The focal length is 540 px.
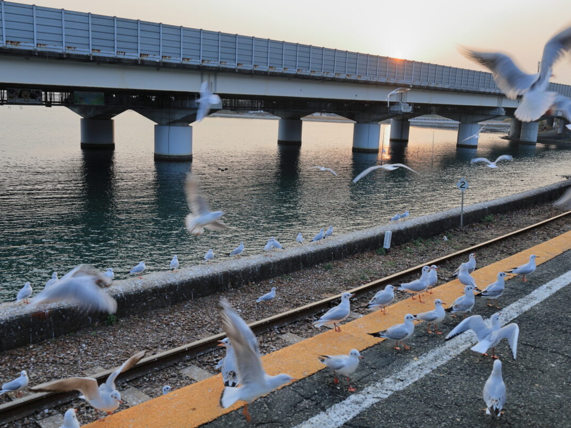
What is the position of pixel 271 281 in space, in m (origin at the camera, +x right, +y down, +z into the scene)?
(-0.33, 1.53, 12.09)

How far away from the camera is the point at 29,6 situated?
27.7 metres

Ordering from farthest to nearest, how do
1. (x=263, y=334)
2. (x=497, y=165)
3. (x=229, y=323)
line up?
(x=497, y=165)
(x=263, y=334)
(x=229, y=323)

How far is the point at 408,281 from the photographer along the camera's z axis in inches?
481

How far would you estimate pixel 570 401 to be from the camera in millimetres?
6783

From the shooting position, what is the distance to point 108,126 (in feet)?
167

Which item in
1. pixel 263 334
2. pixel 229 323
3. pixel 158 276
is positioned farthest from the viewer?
pixel 158 276

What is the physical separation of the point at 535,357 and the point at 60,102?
132ft

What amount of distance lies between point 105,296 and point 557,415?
6281 millimetres

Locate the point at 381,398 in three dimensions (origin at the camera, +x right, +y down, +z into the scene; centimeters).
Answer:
(120, 232, 672)

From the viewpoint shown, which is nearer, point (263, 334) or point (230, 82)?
point (263, 334)

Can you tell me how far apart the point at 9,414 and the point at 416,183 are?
109ft

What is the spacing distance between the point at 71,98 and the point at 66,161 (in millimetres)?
5482

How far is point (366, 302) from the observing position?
35.4ft

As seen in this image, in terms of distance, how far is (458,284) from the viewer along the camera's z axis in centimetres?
1163

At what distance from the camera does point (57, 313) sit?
28.4 feet

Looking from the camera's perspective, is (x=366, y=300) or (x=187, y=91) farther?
(x=187, y=91)

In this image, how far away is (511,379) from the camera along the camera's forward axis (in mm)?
7384

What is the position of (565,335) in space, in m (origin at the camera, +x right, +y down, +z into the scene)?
(4.61, 2.00, 8.80)

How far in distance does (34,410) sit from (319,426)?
3.43 meters

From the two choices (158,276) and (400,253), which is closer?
(158,276)

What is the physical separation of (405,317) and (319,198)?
21376 millimetres

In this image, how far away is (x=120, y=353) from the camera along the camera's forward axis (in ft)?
27.0
